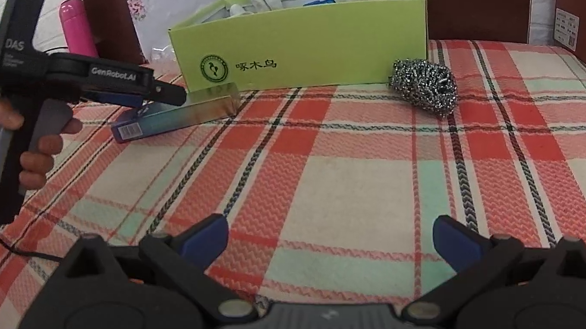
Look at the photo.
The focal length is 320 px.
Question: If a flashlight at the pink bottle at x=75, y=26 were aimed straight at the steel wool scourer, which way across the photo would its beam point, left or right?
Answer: right

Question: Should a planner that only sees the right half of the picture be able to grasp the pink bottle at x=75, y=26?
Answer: no

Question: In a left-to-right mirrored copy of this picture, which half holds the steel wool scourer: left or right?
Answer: left

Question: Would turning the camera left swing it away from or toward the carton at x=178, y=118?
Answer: toward

